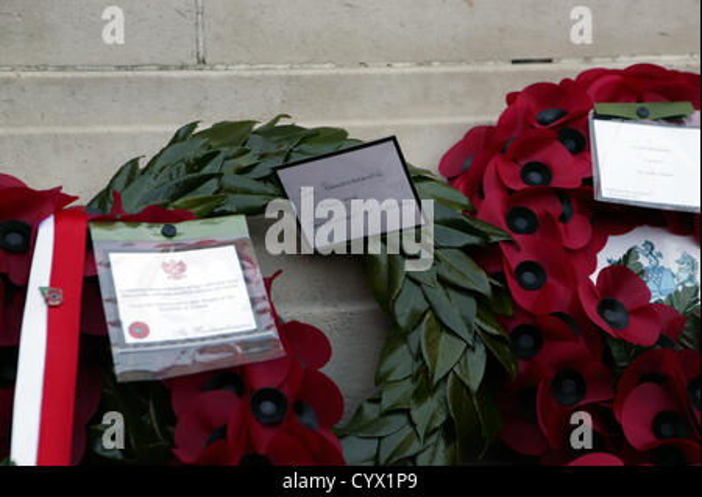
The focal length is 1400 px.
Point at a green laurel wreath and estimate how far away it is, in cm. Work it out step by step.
Location: (414, 303)
Opposite edges: (186, 125), (498, 412)
Size in pixels = √((498 - 186)² + (412 - 125)²) = 424 px
True size ≈ 38.3 cm
Depth = focal length × true size / size in pixels = 1400 × 38.3 / 424 = 126.5 cm
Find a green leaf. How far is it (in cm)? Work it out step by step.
Location: (462, 413)
Opposite edges: (453, 373), (470, 446)
Size in pixels = √((470 - 453)² + (446 - 373)²) = 75 px
True size ≈ 6.6 cm
Depth = focal length × true size / size in pixels = 1400 × 6.6 / 75 = 123.2 cm
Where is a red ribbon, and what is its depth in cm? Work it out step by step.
Location: (63, 338)
Opposite edges: (53, 463), (72, 211)
Size in pixels = √((72 - 53)² + (463 - 211)²) = 253 px
True size ≈ 19.8 cm
Depth = focal length × true size / size in pixels = 1400 × 19.8 / 253 = 109.6 cm
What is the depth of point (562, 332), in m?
1.277
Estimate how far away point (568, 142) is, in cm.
141.0
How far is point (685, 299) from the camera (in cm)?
136.5
